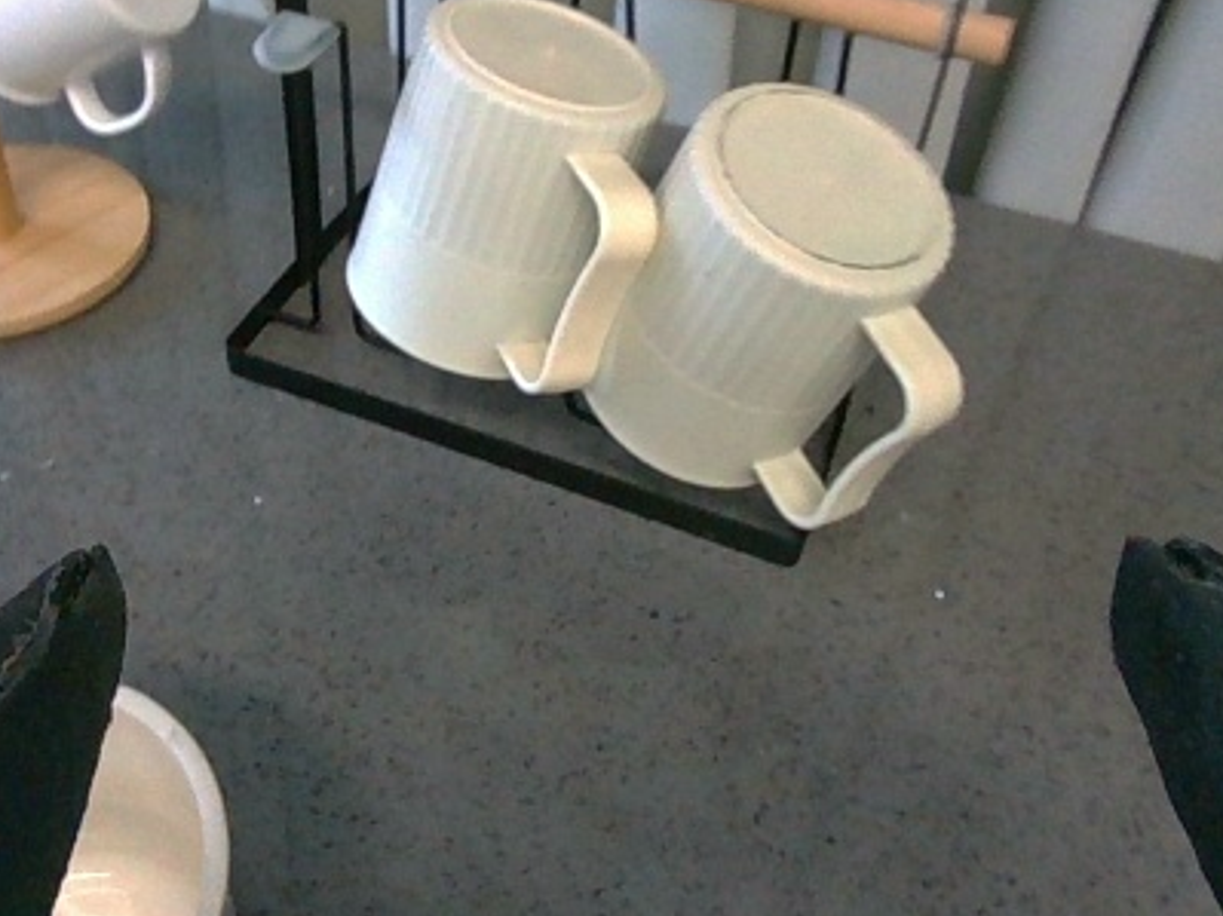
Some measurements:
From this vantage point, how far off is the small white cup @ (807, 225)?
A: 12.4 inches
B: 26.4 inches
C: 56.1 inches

A

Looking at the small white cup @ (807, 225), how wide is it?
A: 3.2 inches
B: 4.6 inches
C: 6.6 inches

A

